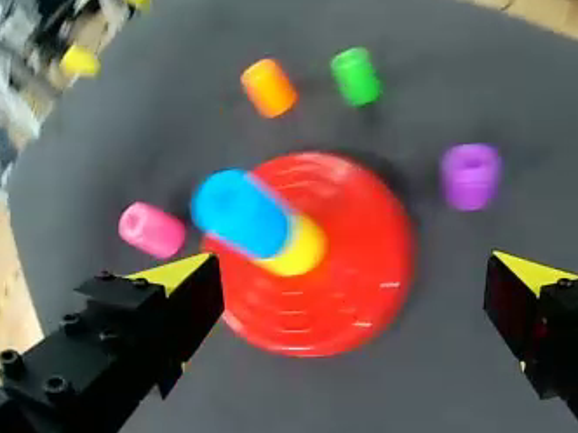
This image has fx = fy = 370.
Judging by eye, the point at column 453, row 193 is 259 mm from the camera.
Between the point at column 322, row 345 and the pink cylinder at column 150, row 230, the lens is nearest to the point at column 322, row 345.
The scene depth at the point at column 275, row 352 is 293 mm.
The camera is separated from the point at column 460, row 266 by 256 mm.
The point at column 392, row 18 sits 357 mm from the camera.
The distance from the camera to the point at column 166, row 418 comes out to 314 mm.
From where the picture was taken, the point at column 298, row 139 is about 352 mm away.
